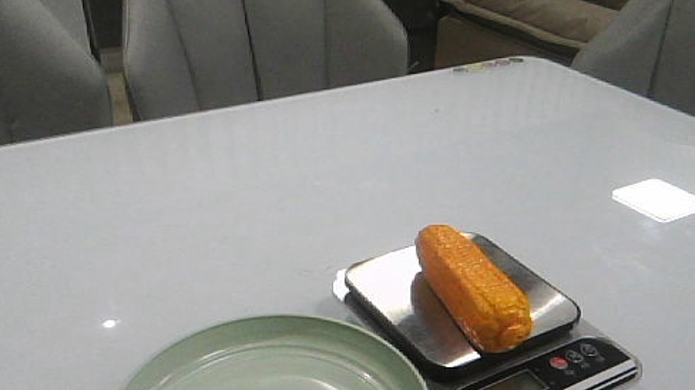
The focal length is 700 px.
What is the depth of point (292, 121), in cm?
88.3
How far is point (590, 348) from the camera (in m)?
0.498
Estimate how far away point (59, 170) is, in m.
0.753
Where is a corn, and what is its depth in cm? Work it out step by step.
Position in the image: (490, 309)
Edges: (445, 306), (495, 266)
Size in the image = √((495 − 445)² + (306 − 266)²) = 64 px
Real size ≈ 4.4 cm
Distance = focal length × real size ÷ size in the image = 700 × 4.4 ÷ 64 = 48.1 cm
